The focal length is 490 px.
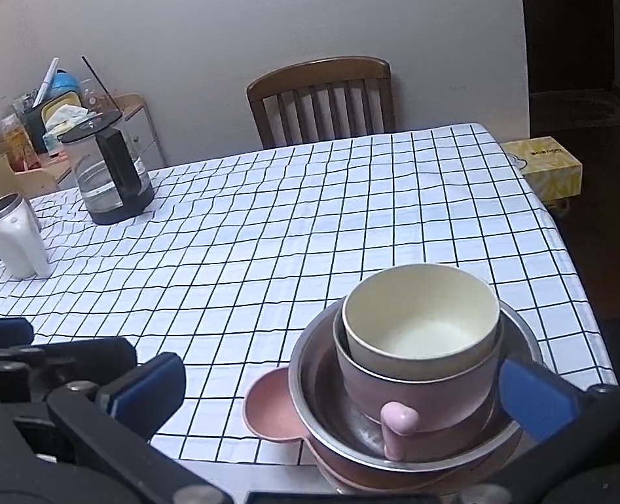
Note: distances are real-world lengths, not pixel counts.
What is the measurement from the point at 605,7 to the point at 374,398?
3334mm

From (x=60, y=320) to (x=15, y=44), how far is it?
125.9cm

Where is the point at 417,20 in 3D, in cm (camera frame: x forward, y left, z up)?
(135.7, -32.1, 71.2)

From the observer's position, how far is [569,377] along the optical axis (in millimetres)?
384

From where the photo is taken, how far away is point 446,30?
4.471ft

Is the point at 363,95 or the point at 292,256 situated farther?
the point at 363,95

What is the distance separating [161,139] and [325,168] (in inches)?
40.74

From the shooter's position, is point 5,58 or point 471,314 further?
point 5,58

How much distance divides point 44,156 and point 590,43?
10.396 feet

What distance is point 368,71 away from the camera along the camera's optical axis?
1413 mm

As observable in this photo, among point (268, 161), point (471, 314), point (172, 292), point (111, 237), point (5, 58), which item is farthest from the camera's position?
point (5, 58)

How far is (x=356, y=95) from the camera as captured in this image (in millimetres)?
1503

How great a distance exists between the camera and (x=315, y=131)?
1.584 metres

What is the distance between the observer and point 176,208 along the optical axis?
84.9cm

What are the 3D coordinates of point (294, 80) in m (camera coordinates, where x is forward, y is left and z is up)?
(1.467, 0.052, 0.537)

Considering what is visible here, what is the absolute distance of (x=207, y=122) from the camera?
162.4cm

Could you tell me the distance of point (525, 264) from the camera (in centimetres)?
52.9

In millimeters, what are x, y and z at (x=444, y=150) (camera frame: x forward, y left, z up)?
(815, -232, 177)

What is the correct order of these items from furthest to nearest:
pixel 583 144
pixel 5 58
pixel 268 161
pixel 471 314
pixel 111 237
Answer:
pixel 583 144, pixel 5 58, pixel 268 161, pixel 111 237, pixel 471 314

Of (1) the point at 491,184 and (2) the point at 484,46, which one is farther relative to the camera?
(2) the point at 484,46

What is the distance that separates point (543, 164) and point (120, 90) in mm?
1443

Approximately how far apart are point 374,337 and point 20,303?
0.634m

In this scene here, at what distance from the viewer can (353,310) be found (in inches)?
13.89
